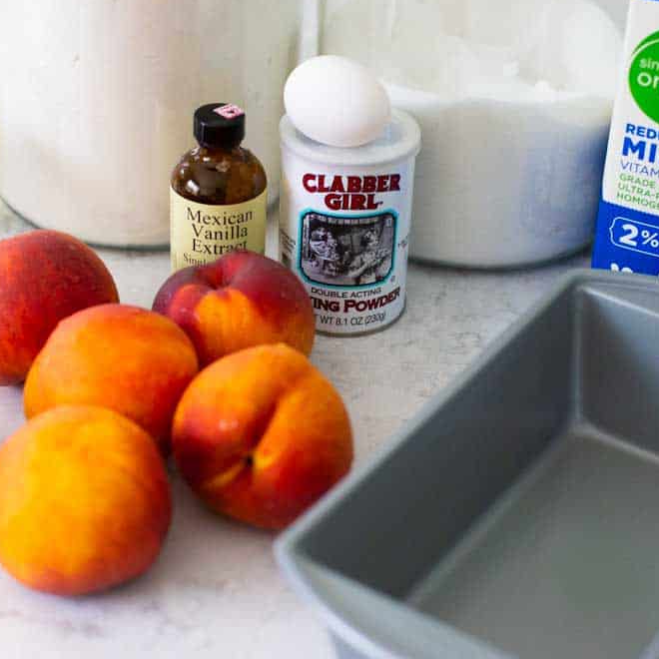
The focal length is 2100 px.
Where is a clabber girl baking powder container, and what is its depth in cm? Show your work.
Position in the image: (347, 224)
Opposite edges: (347, 149), (350, 333)
Apparent size = sqrt((350 - 347)**2 + (333 - 149)**2) = 184 px
Real size ~ 9.0 cm
Depth = focal length * real size / apparent size = 2100 * 9.0 / 184 = 102.7 cm
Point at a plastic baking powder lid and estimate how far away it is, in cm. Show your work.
Position in the image: (356, 155)
Opposite edges: (284, 148), (418, 142)
Apparent size = sqrt((418 - 284)**2 + (148 - 142)**2) = 134 px
Real size ~ 6.5 cm
Depth = focal length * real size / apparent size = 2100 * 6.5 / 134 = 101.9 cm
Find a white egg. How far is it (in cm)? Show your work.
Position in the image: (335, 101)
Opposite edges: (287, 81), (387, 122)
Apparent size = sqrt((387 - 287)**2 + (122 - 81)**2) = 108 px
Real size ~ 5.1 cm
Depth = focal length * real size / apparent size = 2100 * 5.1 / 108 = 99.2 cm
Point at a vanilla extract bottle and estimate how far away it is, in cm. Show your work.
Position in the image: (218, 191)
Opposite edges: (210, 262), (226, 105)
Apparent size = sqrt((226 - 210)**2 + (262 - 105)**2) = 158 px
Real size ~ 7.7 cm
Depth = focal length * real size / apparent size = 2100 * 7.7 / 158 = 102.3 cm
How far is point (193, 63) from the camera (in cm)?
105.2
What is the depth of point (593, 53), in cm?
106.3
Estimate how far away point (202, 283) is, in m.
0.983
